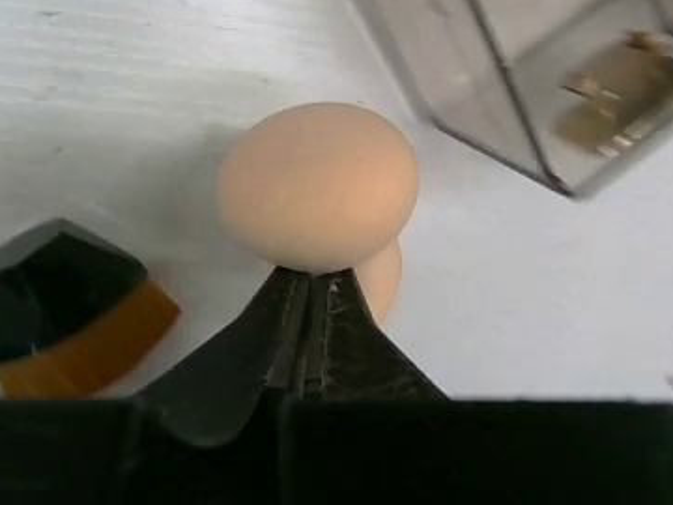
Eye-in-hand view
What's the depth of the spot at x=96, y=45 in this frame in meters? -> 0.175m.
Would the spot at x=468, y=492 be more than 0.08m from the camera in this shot? -> No.
Work out how much farther the spot at x=64, y=240 lies from the camera than the spot at x=350, y=302 does. [meters] -> 0.055m.
